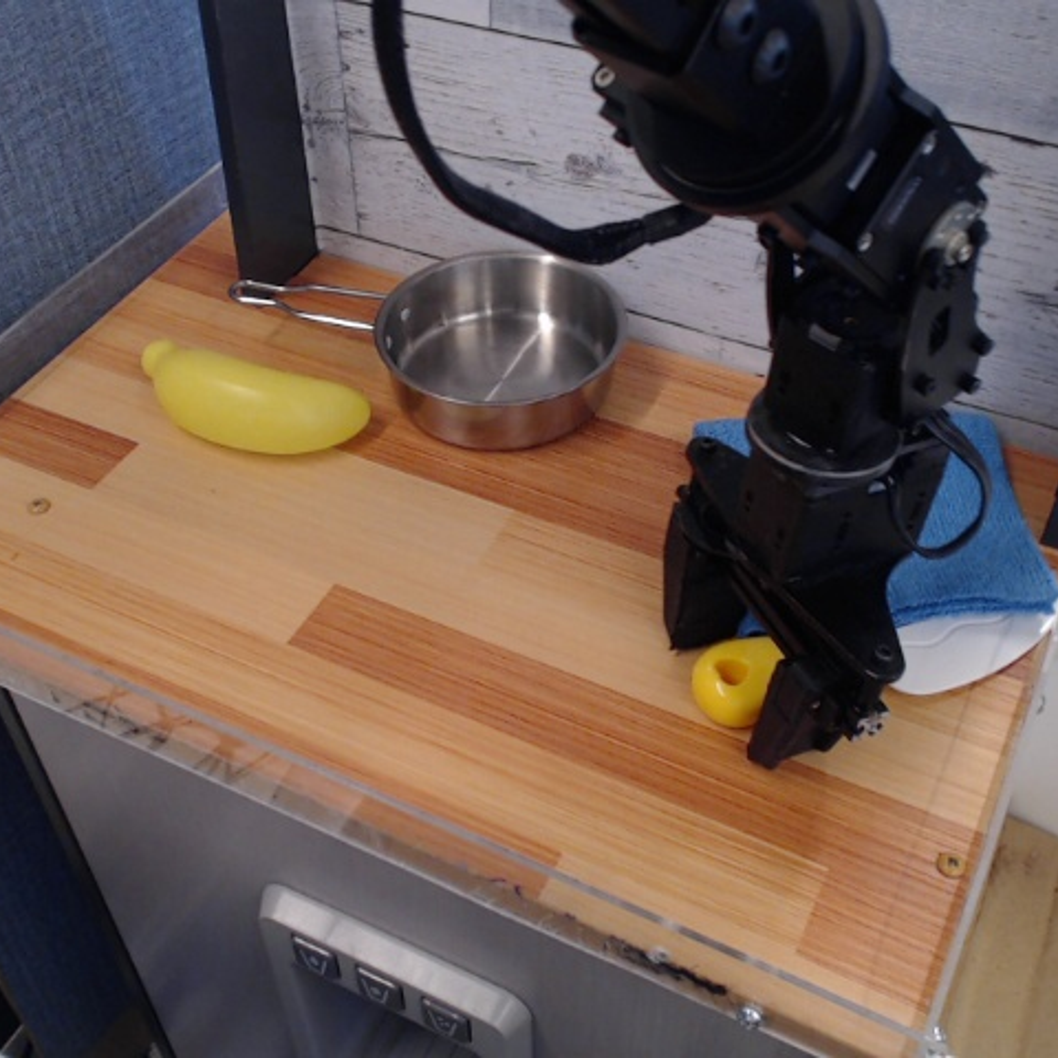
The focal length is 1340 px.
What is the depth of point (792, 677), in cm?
36.9
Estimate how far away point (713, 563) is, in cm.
41.7
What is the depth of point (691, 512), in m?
0.413
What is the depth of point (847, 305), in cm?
33.3
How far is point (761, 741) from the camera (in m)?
0.396
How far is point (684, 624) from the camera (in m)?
0.433
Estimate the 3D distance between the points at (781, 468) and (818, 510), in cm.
1.9
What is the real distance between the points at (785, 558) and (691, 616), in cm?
7.1
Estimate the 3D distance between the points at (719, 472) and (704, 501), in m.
0.012
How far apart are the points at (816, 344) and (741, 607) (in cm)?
13.2
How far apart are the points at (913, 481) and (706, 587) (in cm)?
8.4
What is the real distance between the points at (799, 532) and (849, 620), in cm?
2.9
